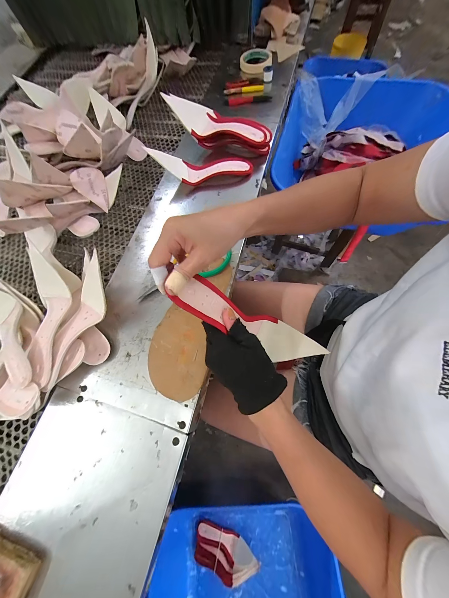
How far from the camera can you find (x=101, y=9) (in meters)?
0.616

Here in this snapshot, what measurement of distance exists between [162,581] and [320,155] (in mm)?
1568

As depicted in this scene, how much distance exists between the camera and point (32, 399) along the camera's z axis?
29.0 cm

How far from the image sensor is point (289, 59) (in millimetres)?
597

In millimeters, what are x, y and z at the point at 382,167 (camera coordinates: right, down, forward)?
(189, -158, 239)

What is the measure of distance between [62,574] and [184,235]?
17.24 inches

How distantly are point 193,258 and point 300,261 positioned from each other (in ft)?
3.449

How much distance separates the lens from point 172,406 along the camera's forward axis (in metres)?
0.309

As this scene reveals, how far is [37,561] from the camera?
252 millimetres

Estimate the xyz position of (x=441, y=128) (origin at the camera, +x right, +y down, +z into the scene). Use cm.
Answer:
(78.7, -61.8, 72.3)

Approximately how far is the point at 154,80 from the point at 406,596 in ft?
3.352

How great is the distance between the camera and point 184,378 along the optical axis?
319mm

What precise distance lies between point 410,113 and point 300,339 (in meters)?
0.980

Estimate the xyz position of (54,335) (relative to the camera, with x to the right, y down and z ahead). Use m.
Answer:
(-0.275, 0.059, 0.322)

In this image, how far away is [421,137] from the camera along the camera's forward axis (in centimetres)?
72.6

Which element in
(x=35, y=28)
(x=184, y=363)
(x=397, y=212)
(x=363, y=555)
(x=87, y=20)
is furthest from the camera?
(x=35, y=28)

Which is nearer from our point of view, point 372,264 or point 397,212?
point 397,212

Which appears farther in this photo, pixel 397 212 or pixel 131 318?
pixel 131 318

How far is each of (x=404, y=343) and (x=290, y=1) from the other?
3.625 feet

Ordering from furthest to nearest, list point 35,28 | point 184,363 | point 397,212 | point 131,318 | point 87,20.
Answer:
point 35,28 → point 87,20 → point 131,318 → point 184,363 → point 397,212

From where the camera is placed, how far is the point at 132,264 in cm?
40.0

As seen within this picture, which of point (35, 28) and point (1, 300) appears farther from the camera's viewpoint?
point (35, 28)

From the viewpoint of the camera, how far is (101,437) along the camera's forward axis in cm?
30.3
